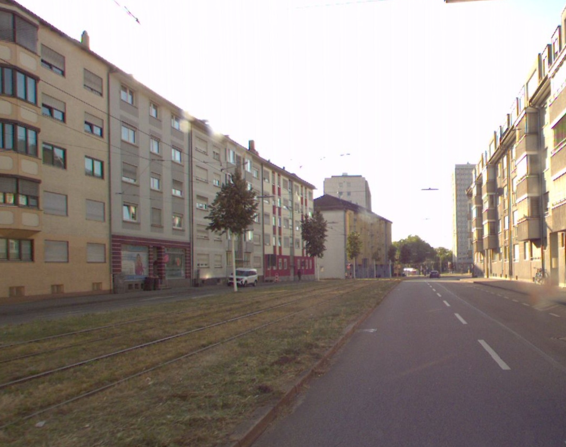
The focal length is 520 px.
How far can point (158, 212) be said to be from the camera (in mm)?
46250

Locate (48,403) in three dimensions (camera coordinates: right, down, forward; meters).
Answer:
(-2.48, 2.01, 6.51)

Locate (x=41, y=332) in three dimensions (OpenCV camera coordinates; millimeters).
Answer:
(-5627, 2735, 14580)

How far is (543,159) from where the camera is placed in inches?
1185

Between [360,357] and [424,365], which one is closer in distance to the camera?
[424,365]

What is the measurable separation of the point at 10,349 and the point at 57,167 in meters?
25.1

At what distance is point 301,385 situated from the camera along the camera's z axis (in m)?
6.57

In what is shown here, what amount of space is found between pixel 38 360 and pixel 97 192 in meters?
30.0

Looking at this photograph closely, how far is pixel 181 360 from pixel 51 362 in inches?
84.5

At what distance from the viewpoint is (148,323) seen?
638 inches

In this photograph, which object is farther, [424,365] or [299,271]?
[299,271]

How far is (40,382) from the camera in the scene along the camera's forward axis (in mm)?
7936

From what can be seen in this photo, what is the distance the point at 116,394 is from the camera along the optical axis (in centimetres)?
678

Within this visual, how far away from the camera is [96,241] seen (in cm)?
3823

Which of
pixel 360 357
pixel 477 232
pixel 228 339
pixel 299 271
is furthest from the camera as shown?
pixel 299 271

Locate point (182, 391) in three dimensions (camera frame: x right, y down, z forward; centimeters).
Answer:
(-103, 185, 608)

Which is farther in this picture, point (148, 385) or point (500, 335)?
point (500, 335)

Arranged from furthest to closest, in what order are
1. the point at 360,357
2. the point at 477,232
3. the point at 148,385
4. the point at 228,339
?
the point at 477,232 > the point at 228,339 > the point at 360,357 > the point at 148,385

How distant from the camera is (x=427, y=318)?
1409cm

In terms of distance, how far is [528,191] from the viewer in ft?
101

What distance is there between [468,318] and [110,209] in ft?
102

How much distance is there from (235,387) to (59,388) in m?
2.54

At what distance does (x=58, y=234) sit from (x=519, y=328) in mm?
30016
